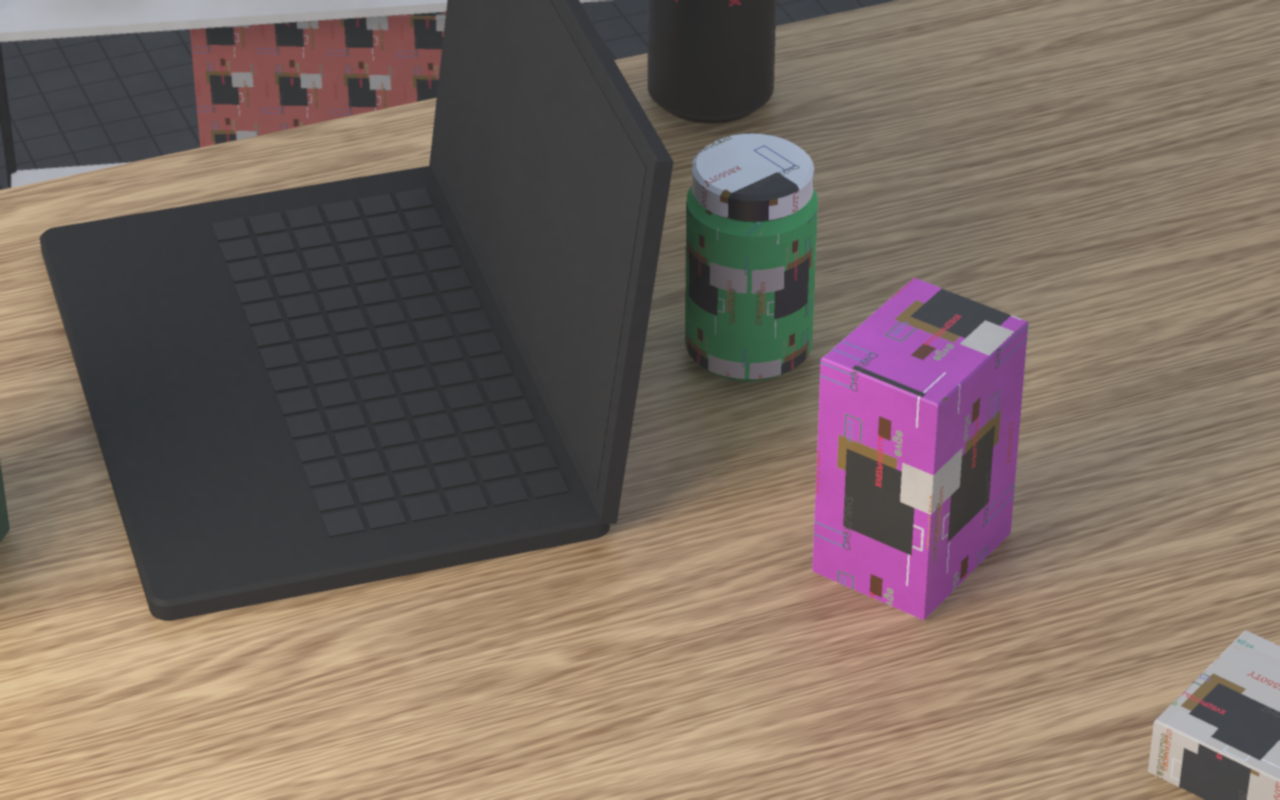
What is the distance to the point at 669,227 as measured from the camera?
1763 millimetres

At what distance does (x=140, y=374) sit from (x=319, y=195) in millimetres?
172

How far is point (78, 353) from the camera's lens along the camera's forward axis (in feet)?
5.428

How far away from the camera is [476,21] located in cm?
168.7

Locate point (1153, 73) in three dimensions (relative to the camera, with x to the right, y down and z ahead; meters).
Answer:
(0.280, -0.178, 1.885)

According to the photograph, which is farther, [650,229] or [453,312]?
[453,312]

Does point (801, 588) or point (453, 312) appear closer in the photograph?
point (801, 588)

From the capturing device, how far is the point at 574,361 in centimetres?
157.2

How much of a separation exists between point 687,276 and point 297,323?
0.630 ft

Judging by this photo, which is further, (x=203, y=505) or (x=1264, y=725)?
(x=203, y=505)

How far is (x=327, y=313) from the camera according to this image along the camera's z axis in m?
1.681

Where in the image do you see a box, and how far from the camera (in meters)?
(918, 446), 1.462 meters

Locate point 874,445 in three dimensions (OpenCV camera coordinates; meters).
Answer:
(0.100, 0.019, 1.478)

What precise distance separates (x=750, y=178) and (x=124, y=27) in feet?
3.312

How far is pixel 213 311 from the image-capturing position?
1.682 m

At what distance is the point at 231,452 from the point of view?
5.222 ft

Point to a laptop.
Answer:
(384, 337)

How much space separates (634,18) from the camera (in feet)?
11.320

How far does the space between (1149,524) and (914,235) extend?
9.94 inches
